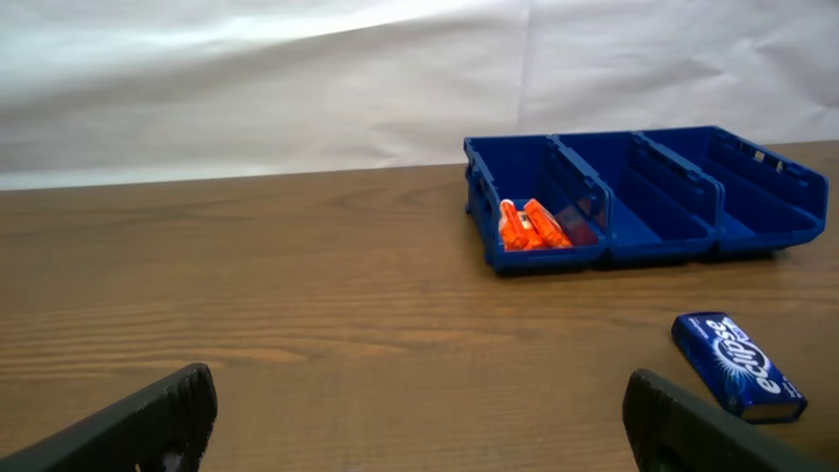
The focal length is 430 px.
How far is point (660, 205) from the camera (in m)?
0.432
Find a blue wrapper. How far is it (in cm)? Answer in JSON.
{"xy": [755, 393], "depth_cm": 25.5}
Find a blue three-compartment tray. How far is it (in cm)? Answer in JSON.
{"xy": [677, 194], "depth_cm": 40.9}
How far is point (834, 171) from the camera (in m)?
0.565
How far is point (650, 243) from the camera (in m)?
0.373
